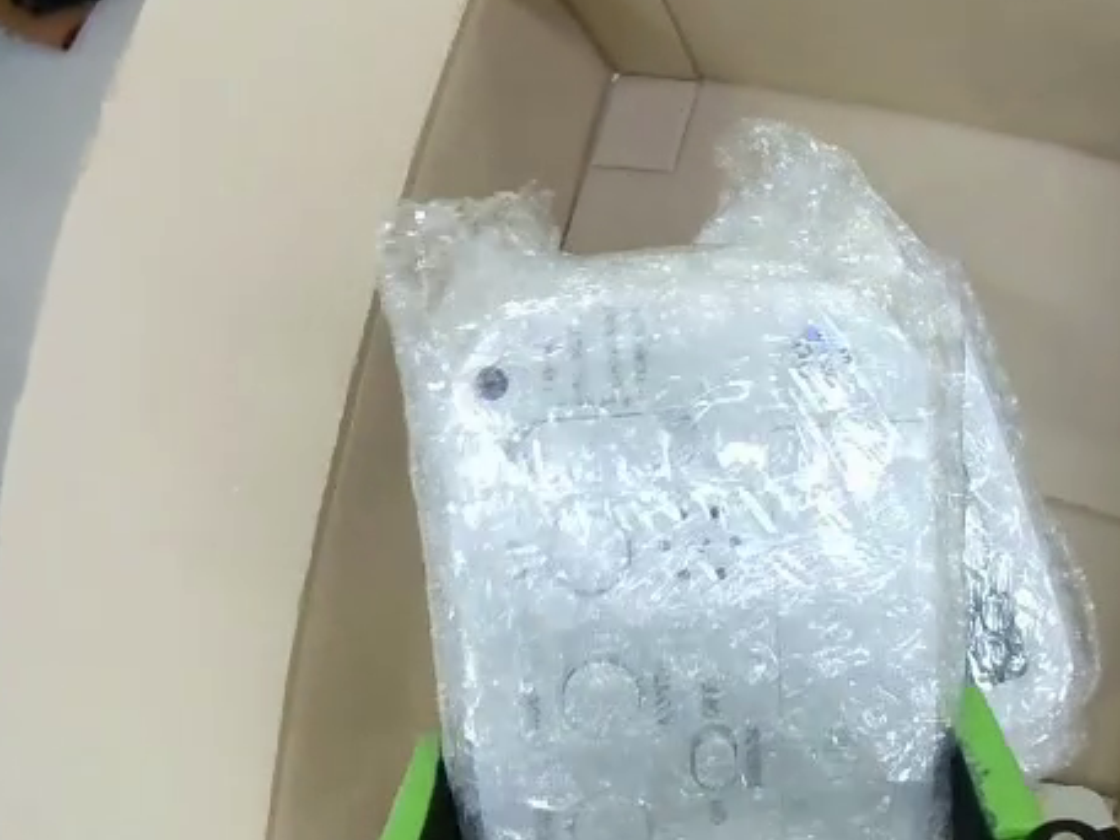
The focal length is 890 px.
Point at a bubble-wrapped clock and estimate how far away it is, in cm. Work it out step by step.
Pixel: (679, 595)
Edges: (432, 634), (958, 588)
Span in the image = √((958 - 432)² + (634 - 588)²) = 528 px
Actual span ≈ 7.4 cm
Depth = focal length · actual span / span in the image = 890 · 7.4 / 528 = 12.5 cm
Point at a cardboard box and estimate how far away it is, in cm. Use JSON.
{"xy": [212, 372], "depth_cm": 23.8}
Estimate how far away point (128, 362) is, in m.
0.240
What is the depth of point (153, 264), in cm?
23.8
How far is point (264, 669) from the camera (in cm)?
23.8
